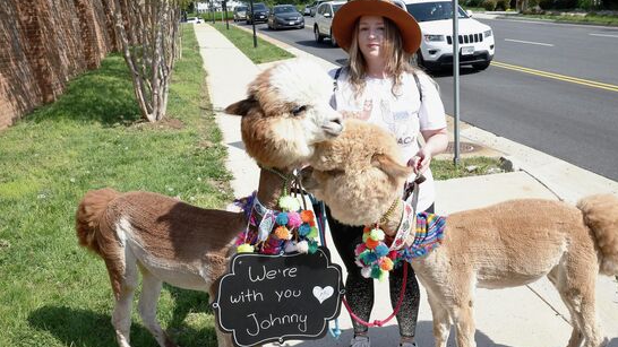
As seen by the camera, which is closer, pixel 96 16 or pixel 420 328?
pixel 420 328

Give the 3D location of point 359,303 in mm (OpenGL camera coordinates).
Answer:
(302, -778, -3033)

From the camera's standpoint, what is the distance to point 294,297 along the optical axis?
8.15 feet

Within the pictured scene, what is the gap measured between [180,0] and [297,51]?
8788mm

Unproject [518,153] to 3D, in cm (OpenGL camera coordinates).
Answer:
(303, 29, -726)

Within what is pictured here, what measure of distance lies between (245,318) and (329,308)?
42cm

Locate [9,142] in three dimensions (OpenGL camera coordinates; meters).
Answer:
(-4.74, 0.48, -8.32)

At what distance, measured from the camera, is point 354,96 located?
2669 mm

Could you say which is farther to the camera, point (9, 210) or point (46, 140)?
point (46, 140)

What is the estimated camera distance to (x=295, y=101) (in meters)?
2.03

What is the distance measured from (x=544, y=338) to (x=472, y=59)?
1202 cm

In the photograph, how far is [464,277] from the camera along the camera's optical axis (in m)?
2.43

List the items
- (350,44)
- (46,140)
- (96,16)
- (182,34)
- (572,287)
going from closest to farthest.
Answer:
(572,287) → (350,44) → (46,140) → (96,16) → (182,34)

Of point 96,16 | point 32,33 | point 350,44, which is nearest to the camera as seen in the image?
point 350,44

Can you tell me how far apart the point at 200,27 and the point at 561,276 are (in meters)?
45.2

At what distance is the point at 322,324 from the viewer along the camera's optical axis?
8.30ft

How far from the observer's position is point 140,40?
391 inches

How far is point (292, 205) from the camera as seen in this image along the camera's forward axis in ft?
7.53

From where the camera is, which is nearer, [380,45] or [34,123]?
[380,45]

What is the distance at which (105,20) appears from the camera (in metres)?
20.4

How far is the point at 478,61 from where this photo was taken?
46.9ft

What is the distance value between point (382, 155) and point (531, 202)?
3.42ft

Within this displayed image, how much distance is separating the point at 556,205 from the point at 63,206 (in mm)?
4991
